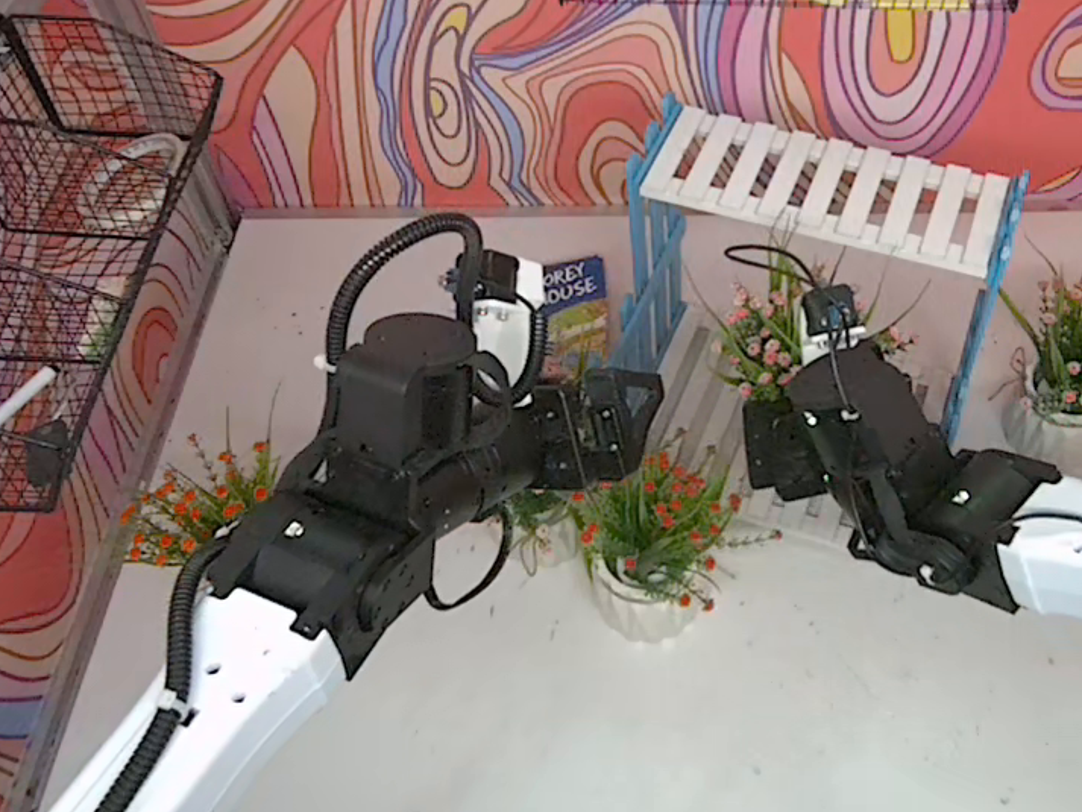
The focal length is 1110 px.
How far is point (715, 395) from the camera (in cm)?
81.3
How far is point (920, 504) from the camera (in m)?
0.659
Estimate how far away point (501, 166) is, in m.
1.223
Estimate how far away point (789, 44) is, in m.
1.118
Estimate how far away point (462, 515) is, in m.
0.609
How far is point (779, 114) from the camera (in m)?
1.181
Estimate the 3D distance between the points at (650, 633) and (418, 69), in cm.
61.1
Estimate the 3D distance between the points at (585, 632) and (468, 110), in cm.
55.6
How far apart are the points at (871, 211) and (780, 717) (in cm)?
40.5
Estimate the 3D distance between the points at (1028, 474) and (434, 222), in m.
0.351
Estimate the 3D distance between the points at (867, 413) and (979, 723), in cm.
37.8
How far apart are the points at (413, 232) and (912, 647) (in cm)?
58.0
